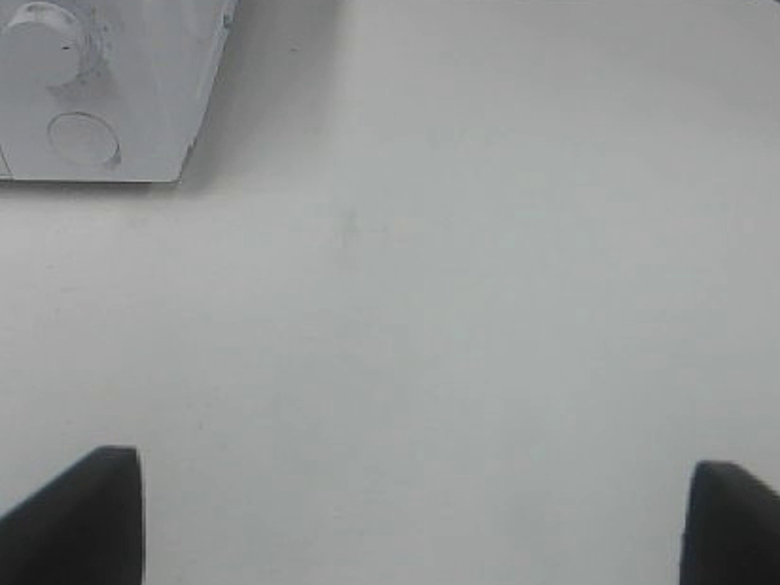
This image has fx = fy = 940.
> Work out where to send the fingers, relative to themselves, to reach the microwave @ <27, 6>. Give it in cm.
left 17.6, up 3.0, forward 36.0
